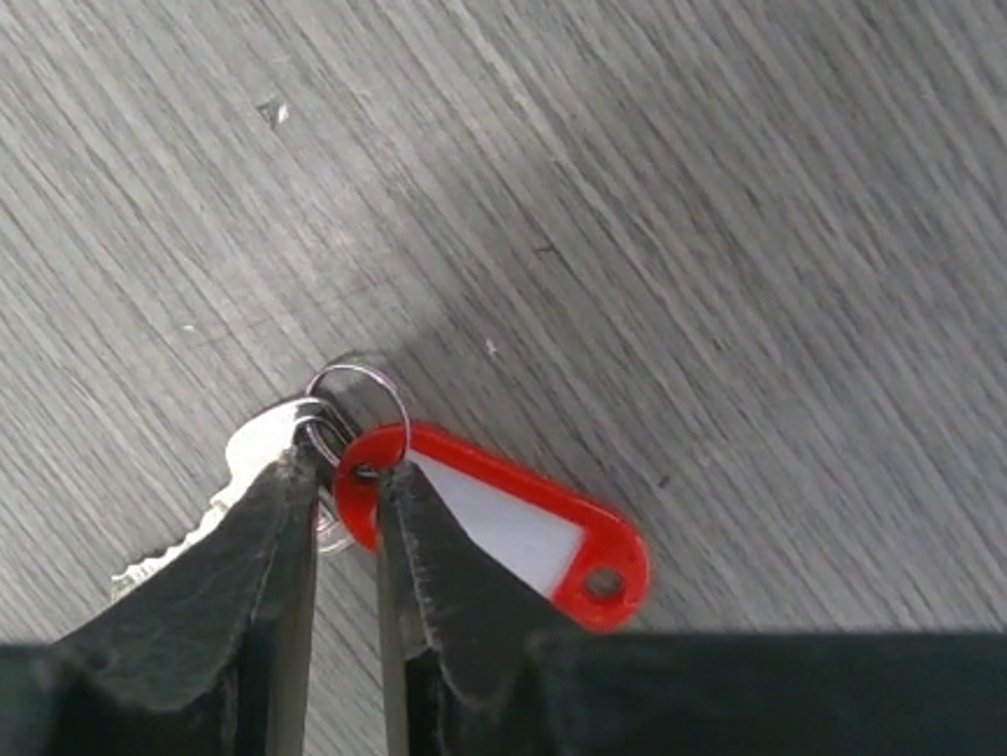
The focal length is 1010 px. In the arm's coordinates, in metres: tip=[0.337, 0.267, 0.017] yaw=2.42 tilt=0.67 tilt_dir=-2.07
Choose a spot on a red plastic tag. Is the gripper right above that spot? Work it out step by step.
Red plastic tag: at (533, 536)
Where the gripper would land: (345, 472)
Error right in the picture ≈ 0.028 m
Error up in the picture ≈ -0.007 m
Picture right, in the arm's axes = (cos(yaw), sin(yaw)) = (cos(2.42), sin(2.42)) = (-0.751, 0.661)
Picture up, in the arm's axes = (-sin(yaw), cos(yaw)) = (-0.661, -0.751)
Move = error right · picture right + error up · picture up = 0.028 · (-0.751, 0.661) + (-0.007) · (-0.661, -0.751) = (-0.016, 0.024) m
Goal = tip + move = (0.337, 0.267) + (-0.016, 0.024) = (0.321, 0.291) m
Distance to move = √((-0.016)² + 0.024²) = 0.029 m
Lined up (within 0.02 m)? 0.029 ≥ 0.02, so no
